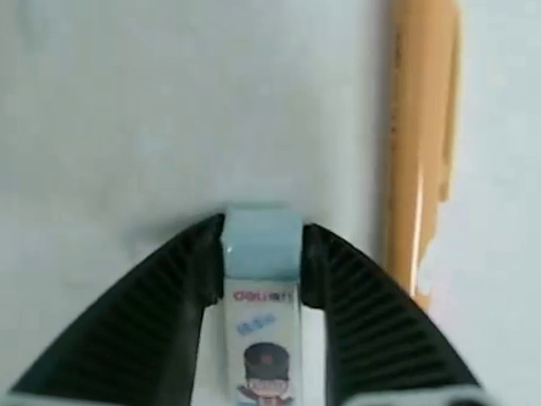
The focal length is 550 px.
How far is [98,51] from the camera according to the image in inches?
5.03

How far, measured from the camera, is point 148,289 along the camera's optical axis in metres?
0.112

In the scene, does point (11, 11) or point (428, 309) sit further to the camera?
point (428, 309)

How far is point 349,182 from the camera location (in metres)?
0.147

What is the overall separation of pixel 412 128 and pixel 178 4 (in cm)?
6.5

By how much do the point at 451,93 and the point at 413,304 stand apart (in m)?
0.061

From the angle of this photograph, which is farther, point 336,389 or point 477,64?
point 477,64

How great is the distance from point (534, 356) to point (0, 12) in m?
0.182

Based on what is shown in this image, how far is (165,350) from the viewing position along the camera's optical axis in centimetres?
9.8

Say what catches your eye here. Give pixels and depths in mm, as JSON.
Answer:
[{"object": "orange pen", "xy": [420, 100], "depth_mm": 135}, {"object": "small light-blue eraser", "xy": [262, 350], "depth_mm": 140}]

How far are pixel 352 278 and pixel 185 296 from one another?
3.4cm

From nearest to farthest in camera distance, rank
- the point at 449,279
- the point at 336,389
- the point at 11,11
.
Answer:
the point at 336,389, the point at 11,11, the point at 449,279

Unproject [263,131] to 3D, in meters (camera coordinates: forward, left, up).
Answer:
(0.139, 0.002, 0.018)

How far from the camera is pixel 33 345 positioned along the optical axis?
0.537 ft

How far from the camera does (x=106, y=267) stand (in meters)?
0.154

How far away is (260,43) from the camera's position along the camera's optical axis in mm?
129

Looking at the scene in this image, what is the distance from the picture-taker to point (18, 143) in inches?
5.38

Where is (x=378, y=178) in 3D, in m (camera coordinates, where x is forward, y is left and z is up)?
(0.147, -0.029, 0.007)
